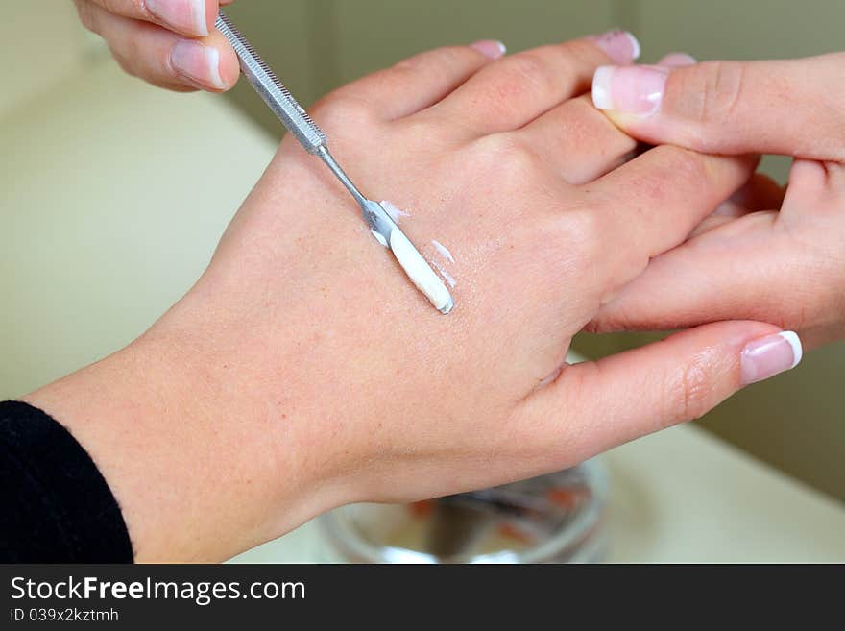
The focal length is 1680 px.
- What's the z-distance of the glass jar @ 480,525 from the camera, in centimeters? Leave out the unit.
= 43.6
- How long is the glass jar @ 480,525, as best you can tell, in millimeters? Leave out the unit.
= 73
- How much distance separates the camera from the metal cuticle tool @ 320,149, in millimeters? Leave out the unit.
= 368
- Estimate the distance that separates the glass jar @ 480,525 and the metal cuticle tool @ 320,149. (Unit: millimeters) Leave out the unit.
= 120
